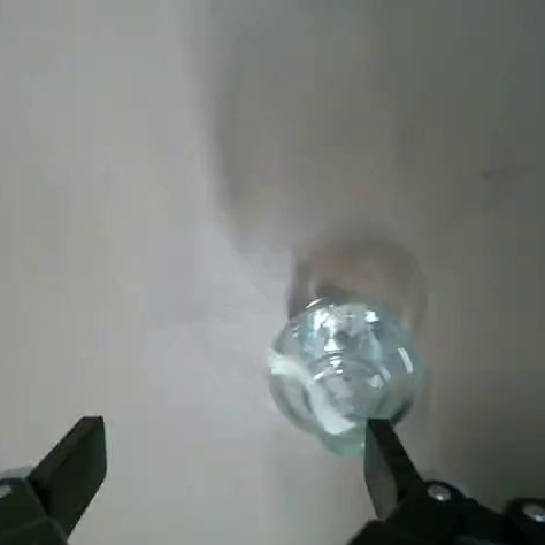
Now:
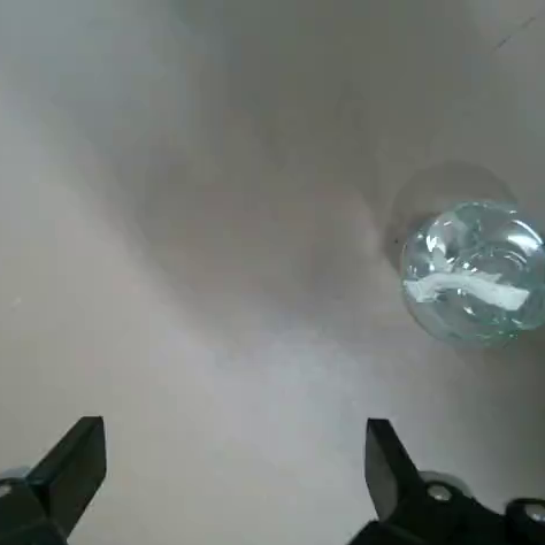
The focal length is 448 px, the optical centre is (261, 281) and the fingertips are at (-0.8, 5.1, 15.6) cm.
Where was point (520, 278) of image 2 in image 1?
[366, 404]
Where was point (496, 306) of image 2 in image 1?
[320, 422]
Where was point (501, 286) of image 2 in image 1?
[332, 408]
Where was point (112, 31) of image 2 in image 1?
out of view
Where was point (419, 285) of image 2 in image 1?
[276, 359]
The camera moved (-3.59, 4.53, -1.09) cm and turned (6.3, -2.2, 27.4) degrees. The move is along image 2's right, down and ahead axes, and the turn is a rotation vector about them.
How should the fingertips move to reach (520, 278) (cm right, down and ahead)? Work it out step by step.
In image 1: (366, 404)
Lens distortion: small
Without the rotation = (366, 404) rotated by (-6.3, 2.2, -27.4) degrees = (446, 389)
Shift in y = 389 − 278 = 111 px
Pixels from centre = 389 − 281 = 108 px
Depth = (focal length × move down − pixels from centre × move ahead) ÷ shift = (448 × 4.53 − 108 × (-1.09)) ÷ 111 = (2029.44 − (-117.72)) ÷ 111 = 2147.16 ÷ 111 = 19.3 cm
Right of the camera = (x − centre x) × depth ÷ focal length = (520 − 261) × 19.3 ÷ 448 = 11.2 cm
Down from the camera = (y − centre y) × depth ÷ focal length = (278 − 281) × 19.3 ÷ 448 = -0.1 cm
From the fingertips = (right, down, depth) − fingertips = (11.2, -0.1, 19.3) − (-0.8, 5.1, 15.6) = (12.0, -5.2, 3.7) cm
Between the fingers? no
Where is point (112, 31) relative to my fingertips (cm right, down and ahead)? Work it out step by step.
In image 1: out of view, so can't triangulate
Depth by eye ≈ 24.6 cm
Right of the camera ≈ -8.3 cm
Down from the camera ≈ -13.9 cm
From the fingertips = (right, down, depth) − fingertips = (-8.3, -13.9, 24.6) − (-0.8, 5.1, 15.6) = (-7.5, -19.0, 9.0) cm
Between the fingers? no
